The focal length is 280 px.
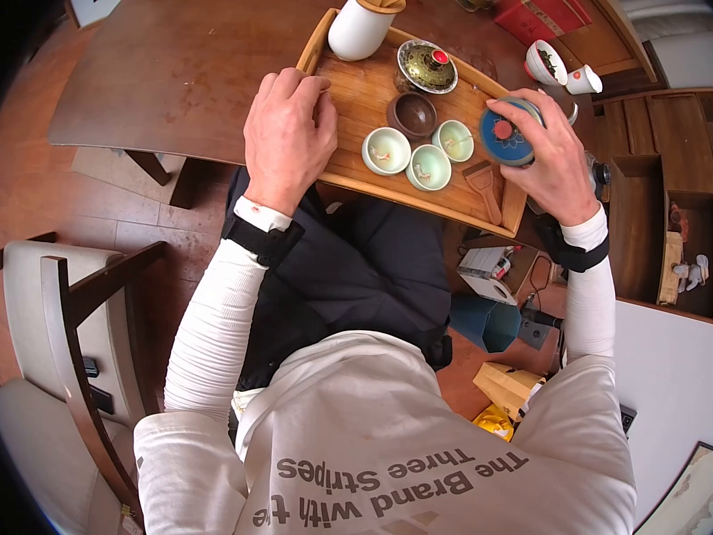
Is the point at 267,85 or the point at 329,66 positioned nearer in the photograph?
the point at 267,85

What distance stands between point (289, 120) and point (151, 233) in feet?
3.03

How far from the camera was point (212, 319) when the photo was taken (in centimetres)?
22.4

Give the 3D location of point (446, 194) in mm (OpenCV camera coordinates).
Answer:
(122, -101, 351)

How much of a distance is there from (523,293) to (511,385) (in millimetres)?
532

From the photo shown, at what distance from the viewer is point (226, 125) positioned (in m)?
0.27

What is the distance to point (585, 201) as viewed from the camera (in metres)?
0.19

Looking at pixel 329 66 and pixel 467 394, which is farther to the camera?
pixel 467 394

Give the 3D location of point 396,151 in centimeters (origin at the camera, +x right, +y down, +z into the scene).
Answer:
(4.7, -14.3, 31.4)

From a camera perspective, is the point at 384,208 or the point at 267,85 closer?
the point at 267,85

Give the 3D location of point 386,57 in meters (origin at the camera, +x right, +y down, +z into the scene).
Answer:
(0.034, -0.297, 0.302)

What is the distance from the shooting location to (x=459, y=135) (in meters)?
0.33

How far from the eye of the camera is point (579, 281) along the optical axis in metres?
0.24

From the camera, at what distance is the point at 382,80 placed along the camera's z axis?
1.007 ft

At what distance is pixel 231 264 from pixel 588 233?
34.9 cm

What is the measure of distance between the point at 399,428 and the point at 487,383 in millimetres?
1202

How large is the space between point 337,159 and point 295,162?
10.4 centimetres

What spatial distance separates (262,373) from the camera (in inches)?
14.45

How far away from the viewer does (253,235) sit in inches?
10.76

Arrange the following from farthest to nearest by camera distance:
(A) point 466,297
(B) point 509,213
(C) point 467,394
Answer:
(C) point 467,394 > (A) point 466,297 > (B) point 509,213

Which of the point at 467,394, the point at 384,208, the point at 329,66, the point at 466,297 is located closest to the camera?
the point at 329,66

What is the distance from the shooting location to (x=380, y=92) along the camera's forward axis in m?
0.31

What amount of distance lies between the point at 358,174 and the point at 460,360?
1246 millimetres
